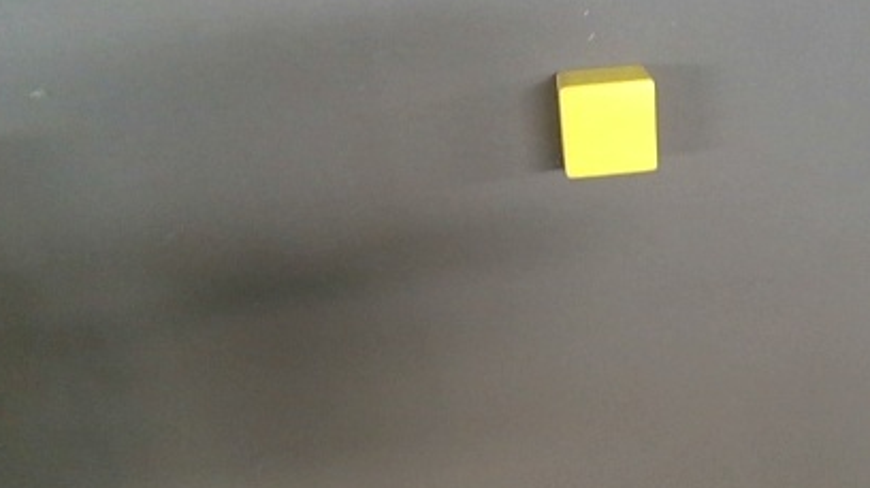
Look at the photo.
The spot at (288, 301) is 0.0 inches above the table.
